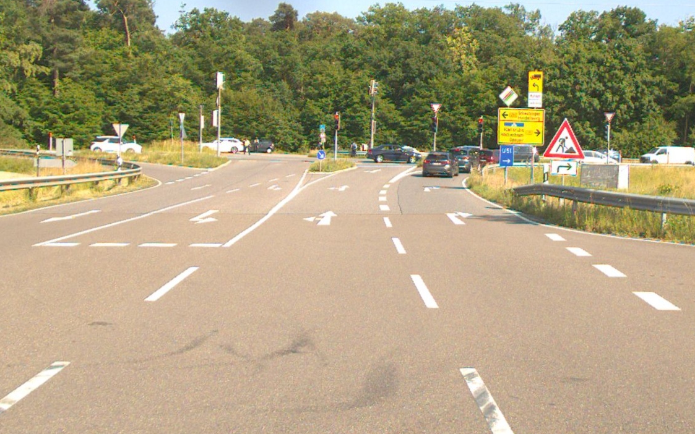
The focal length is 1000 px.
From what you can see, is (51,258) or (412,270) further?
(51,258)

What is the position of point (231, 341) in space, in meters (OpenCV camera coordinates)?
(-0.95, 0.98, 8.48)

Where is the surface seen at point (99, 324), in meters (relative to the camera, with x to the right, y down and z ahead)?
(-2.20, 0.91, 9.21)

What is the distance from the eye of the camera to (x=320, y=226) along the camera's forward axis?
21911 millimetres

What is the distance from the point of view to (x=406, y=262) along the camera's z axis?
14528 mm

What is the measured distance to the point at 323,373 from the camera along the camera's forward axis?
7.23 metres

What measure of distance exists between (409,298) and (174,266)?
14.3 ft

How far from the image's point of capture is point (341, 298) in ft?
35.5

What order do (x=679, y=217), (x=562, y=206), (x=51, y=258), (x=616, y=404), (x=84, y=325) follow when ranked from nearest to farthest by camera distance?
(x=616, y=404) → (x=84, y=325) → (x=51, y=258) → (x=679, y=217) → (x=562, y=206)

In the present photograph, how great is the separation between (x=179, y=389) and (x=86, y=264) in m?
7.92

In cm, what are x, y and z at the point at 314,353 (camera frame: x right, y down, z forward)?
(-25, 100, 786)

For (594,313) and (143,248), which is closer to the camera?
(594,313)

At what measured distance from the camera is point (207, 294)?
440 inches

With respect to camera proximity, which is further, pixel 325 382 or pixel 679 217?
pixel 679 217

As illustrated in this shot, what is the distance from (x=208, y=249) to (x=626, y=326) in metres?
8.83

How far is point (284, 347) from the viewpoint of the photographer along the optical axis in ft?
26.9

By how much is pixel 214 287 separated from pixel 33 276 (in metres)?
2.58

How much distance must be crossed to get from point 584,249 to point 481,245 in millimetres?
1779

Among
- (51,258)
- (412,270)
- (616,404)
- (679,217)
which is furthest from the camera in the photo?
(679,217)

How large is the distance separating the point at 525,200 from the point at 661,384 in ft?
70.5

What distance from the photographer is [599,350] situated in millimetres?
7916

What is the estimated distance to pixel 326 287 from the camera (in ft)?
38.6

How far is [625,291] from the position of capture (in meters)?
11.5
